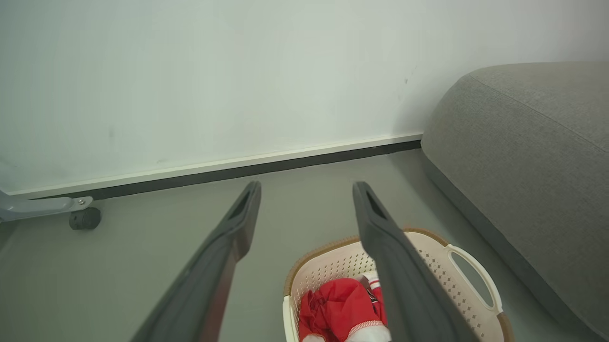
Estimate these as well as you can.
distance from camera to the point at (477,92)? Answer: The depth is 47.3 centimeters.
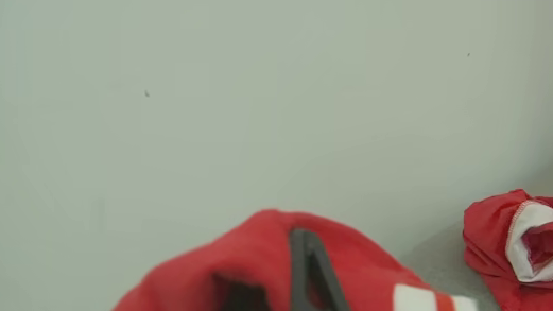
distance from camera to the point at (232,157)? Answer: The depth is 65.7 centimeters.
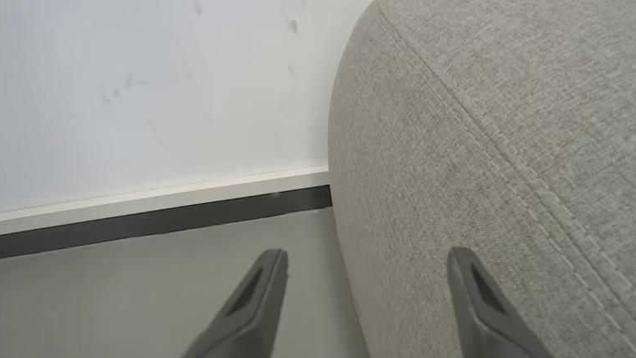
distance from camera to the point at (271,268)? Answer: The depth is 10.3 centimeters.
